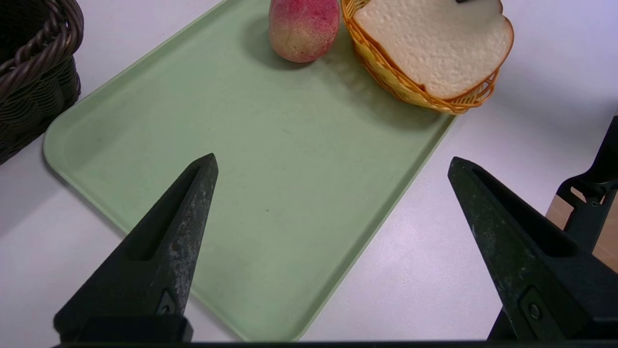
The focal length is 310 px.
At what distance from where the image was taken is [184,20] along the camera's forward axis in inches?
12.75

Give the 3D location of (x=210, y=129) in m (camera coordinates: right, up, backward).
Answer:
(-0.092, 0.044, -0.290)

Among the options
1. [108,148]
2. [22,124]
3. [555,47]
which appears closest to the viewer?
[22,124]

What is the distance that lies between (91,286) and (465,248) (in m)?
0.314

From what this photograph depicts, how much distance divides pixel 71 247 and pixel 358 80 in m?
0.304

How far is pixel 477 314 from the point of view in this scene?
28.6cm

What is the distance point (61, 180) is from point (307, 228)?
210mm

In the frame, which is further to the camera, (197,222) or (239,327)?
(239,327)

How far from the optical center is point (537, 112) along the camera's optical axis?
1.235ft

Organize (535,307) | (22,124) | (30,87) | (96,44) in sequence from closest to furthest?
(535,307), (30,87), (22,124), (96,44)

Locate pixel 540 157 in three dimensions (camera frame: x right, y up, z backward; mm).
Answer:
(268, 22, -357)

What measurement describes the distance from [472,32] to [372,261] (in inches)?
9.21

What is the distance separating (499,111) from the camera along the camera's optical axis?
1.200 feet

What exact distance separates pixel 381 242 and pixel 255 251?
115 mm

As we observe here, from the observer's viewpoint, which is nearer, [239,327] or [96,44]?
[239,327]

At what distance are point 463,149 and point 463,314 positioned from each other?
167 mm

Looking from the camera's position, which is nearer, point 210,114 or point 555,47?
point 210,114

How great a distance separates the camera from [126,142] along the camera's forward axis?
272 millimetres

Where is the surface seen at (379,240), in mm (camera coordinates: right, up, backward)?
(66, -60, -290)

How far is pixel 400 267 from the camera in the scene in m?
0.286

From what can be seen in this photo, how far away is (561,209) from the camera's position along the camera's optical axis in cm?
46.6

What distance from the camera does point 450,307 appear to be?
0.928 feet

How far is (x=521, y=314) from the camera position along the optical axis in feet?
0.274
